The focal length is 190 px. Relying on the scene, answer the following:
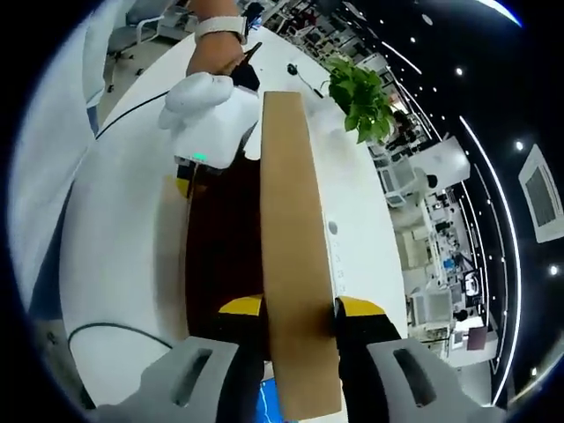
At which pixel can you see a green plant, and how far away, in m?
(357, 88), 0.508 m

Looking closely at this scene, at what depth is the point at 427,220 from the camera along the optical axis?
8.846 feet

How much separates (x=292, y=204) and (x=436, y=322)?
7.995 feet

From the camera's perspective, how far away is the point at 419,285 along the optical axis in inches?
77.90

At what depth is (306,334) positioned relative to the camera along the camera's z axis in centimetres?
8.9

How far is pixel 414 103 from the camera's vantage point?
176.07 inches

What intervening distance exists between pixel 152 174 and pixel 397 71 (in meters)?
7.56

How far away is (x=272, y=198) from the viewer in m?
0.12

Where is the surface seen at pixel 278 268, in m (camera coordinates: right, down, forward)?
(-0.009, 0.031, 0.105)

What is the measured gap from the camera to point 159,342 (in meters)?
0.16

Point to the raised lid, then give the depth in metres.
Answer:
(289,203), 0.124 metres

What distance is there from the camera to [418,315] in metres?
1.60

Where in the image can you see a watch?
(218,28)

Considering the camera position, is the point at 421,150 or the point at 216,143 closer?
the point at 216,143

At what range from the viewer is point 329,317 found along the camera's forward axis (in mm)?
95

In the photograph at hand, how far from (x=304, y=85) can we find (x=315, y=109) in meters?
0.26

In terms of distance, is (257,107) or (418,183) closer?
(257,107)

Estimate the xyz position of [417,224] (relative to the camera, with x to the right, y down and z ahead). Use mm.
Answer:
(2163, 171, 2757)

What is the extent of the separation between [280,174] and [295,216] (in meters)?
0.04

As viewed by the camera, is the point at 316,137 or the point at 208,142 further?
the point at 316,137
